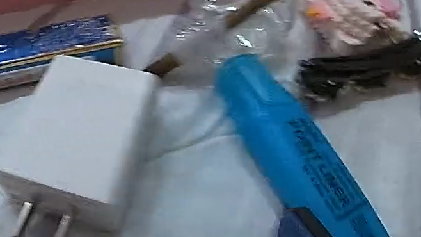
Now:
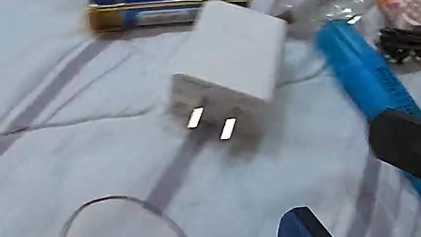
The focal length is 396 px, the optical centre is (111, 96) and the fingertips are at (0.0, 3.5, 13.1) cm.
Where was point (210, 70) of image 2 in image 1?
[36, 161]
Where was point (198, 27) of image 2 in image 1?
[35, 98]
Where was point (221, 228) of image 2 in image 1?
out of view
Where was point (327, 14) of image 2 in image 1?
[224, 51]
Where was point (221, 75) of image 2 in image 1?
[47, 168]
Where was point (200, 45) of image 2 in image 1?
[31, 125]
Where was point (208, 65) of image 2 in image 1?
[35, 153]
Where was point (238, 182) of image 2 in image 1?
out of view
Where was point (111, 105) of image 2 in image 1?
out of view
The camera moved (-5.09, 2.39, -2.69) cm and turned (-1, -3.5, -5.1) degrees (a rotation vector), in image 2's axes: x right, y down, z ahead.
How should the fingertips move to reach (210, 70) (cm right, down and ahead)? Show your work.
Match in image 1: (36, 161)
Lens distortion: small
Without the rotation = (36, 161) rotated by (1, 3.5, 5.1) degrees = (56, 148)
Disparity in x = 56 - 210 = -154 px
Pixels from centre = 56 - 111 = -55 px
Depth = (focal length * move right - pixels from centre * move ahead) / disparity = (396 * (-5.09) - (-55) * (-2.69)) / (-154) = (-2015.64 - 147.95) / (-154) = -2163.59 / (-154) = 14.0 cm
Right of the camera = (x - centre x) * depth / focal length = (210 - 111) * 14.0 / 396 = 3.5 cm
Down from the camera = (y - centre y) * depth / focal length = (70 - 96) * 14.0 / 396 = -0.9 cm
From the fingertips = (right, down, depth) - fingertips = (3.5, -0.9, 14.0) - (0.0, 3.5, 13.1) = (3.5, -4.4, 0.9) cm
Between the fingers? no
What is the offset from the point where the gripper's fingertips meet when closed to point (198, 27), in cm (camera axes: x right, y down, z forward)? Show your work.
Match in image 1: (35, 98)
Lens distortion: small
Without the rotation = (35, 98) rotated by (1, 3.5, 5.1) degrees = (60, 85)
Disparity in x = 60 - 198 = -138 px
Pixels from centre = 60 - 111 = -51 px
Depth = (focal length * move right - pixels from centre * move ahead) / disparity = (396 * (-5.09) - (-51) * (-2.69)) / (-138) = (-2015.64 - 137.19) / (-138) = -2152.83 / (-138) = 15.6 cm
Right of the camera ~ 3.6 cm
Down from the camera ~ -2.8 cm
From the fingertips = (right, down, depth) - fingertips = (3.6, -2.8, 15.6) - (0.0, 3.5, 13.1) = (3.6, -6.3, 2.5) cm
Between the fingers? no
